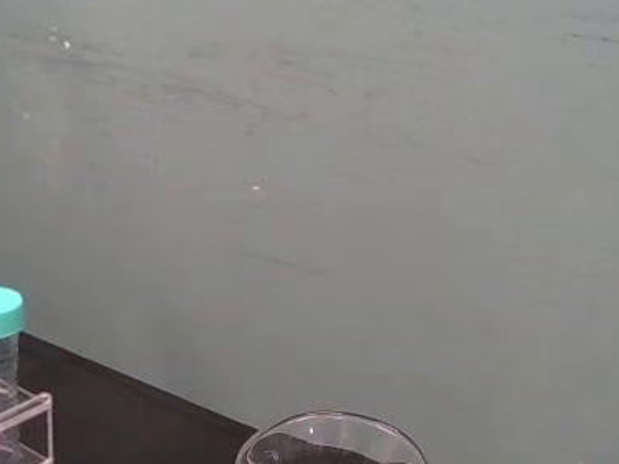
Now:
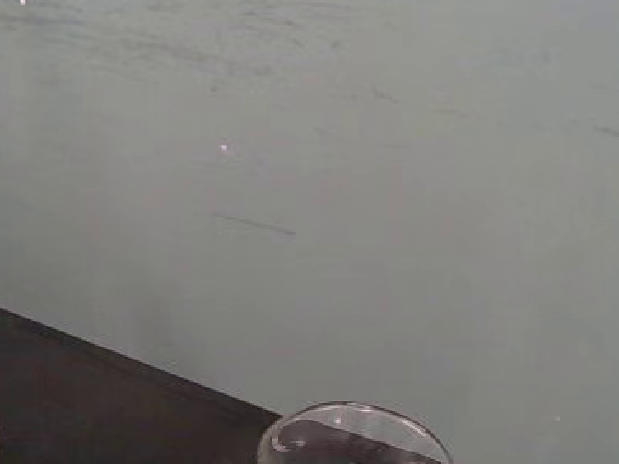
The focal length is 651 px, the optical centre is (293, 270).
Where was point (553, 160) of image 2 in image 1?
[579, 210]
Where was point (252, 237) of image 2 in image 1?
[281, 275]
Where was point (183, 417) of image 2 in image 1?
[224, 453]
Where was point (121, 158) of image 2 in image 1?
[155, 196]
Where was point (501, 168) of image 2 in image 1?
[527, 216]
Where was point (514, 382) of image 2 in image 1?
[537, 425]
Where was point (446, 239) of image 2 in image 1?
[472, 283]
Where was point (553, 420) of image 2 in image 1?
out of view
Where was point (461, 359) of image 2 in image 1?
[485, 401]
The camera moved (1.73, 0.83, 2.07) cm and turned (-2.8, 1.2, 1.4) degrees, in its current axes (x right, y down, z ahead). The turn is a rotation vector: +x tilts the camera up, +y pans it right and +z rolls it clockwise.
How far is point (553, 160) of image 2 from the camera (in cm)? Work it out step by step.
In image 1: (579, 210)
Lens distortion: small
Corrected for the turn = (579, 210) rotated by (2.8, -1.2, -1.4) degrees = (563, 172)
Parallax in y = 172 − 160 = 12 px
Pixels from centre = 172 − 270 = -98 px
Depth = (focal length × move down − pixels from centre × move ahead) ÷ parallax = (651 × 0.83 − (-98) × 2.07) ÷ 12 = (540.33 − (-202.86)) ÷ 12 = 743.19 ÷ 12 = 61.9 cm
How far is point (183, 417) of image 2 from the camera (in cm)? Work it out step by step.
In image 1: (224, 453)
Lens distortion: small
Corrected for the turn = (224, 453) rotated by (2.8, -1.2, -1.4) degrees = (215, 421)
Parallax in x = 215 − 183 = 32 px
Pixels from centre = 215 − 293 = -78 px
Depth = (focal length × move right − pixels from centre × move ahead) ÷ parallax = (651 × 1.73 − (-78) × 2.07) ÷ 32 = (1126.23 − (-161.46)) ÷ 32 = 1287.69 ÷ 32 = 40.2 cm
